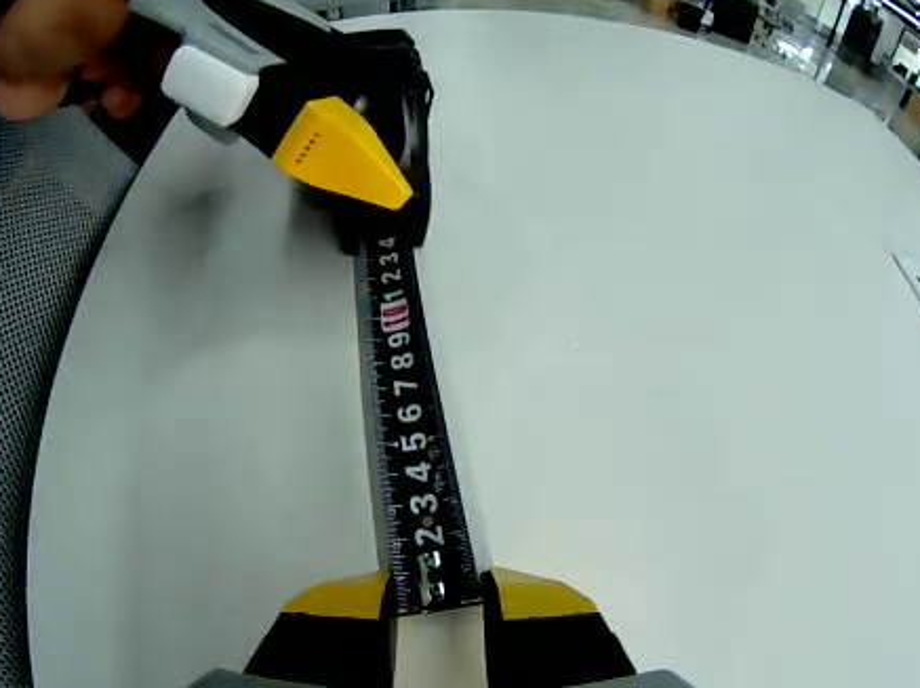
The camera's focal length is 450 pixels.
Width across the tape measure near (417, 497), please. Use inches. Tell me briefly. To fit around the tape measure near (417, 497), the fingers should spread 1 inch.
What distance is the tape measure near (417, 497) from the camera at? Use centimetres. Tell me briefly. The z-distance from the camera to the tape measure near (417, 497) is 12 centimetres.
